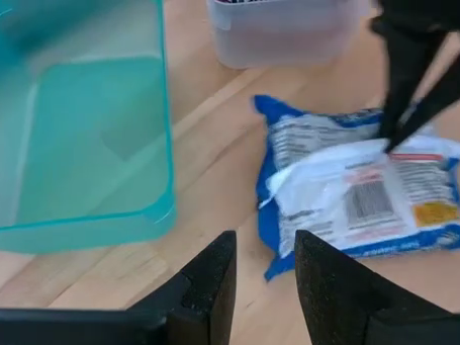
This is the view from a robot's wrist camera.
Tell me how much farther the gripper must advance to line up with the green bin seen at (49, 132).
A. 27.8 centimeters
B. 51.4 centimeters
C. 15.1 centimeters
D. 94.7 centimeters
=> C
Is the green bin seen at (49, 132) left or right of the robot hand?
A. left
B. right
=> A
